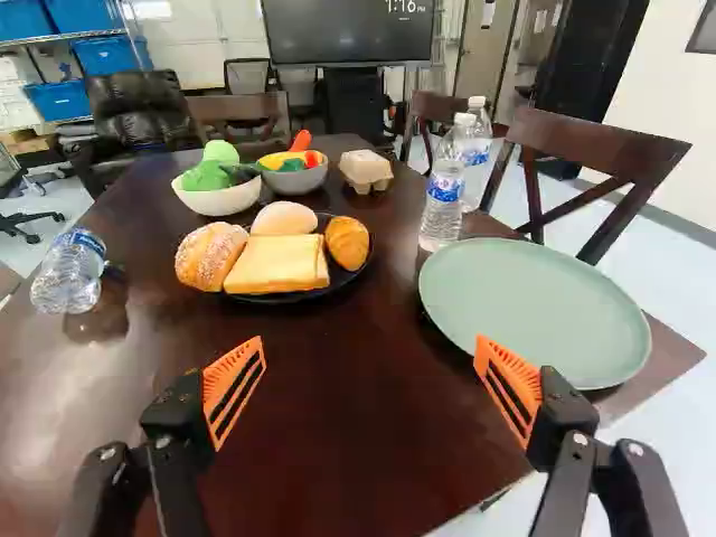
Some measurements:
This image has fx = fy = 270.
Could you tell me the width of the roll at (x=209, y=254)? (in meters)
0.067 m wide.

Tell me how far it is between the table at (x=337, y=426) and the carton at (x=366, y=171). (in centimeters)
About 51.2 cm apart.

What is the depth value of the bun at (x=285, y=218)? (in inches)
Depth: 16.9 in.

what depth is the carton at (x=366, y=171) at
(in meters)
I'd estimate 0.586 m.

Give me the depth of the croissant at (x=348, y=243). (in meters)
The camera is 0.385 m from the croissant at (x=348, y=243).

